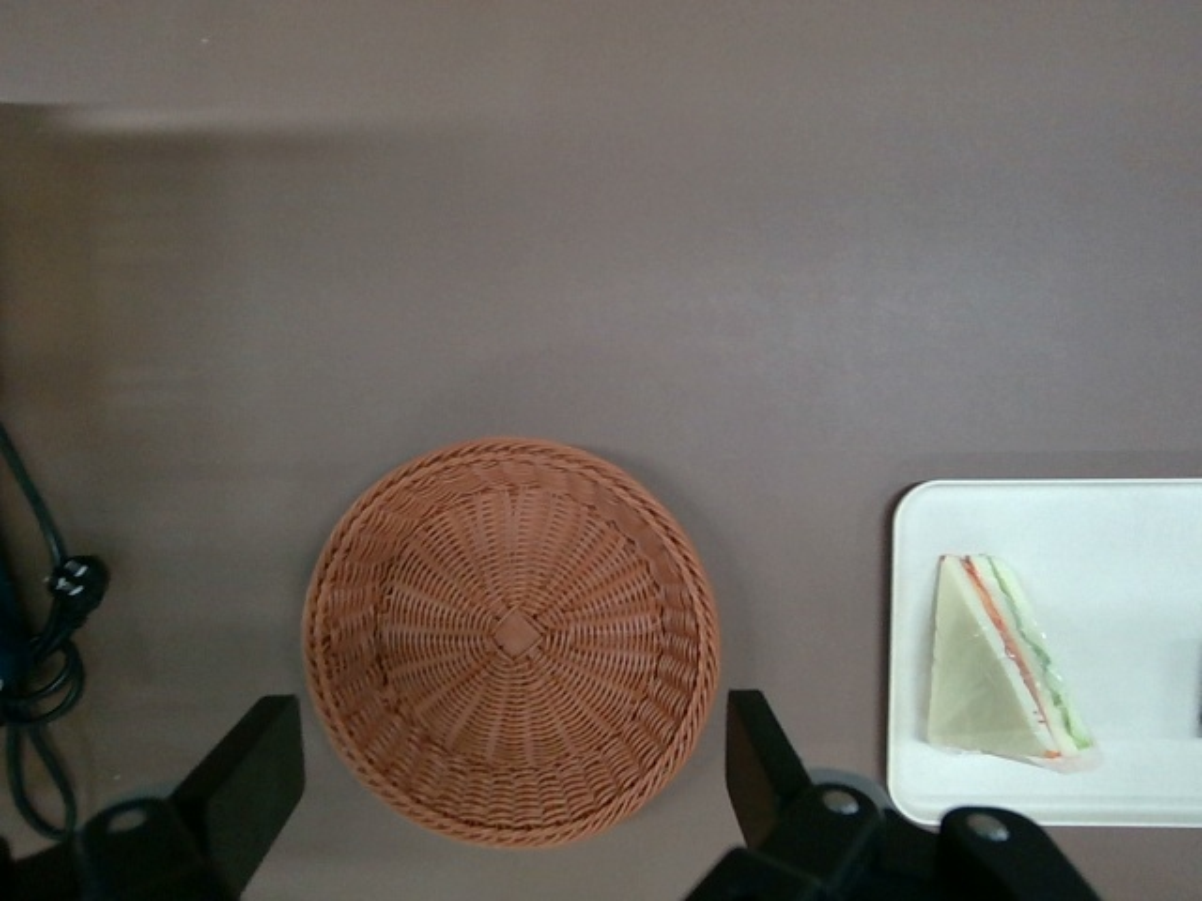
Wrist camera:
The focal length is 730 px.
The true width of the round reddish-brown basket is 28.9 cm.
The depth of the sandwich is 52.2 cm.
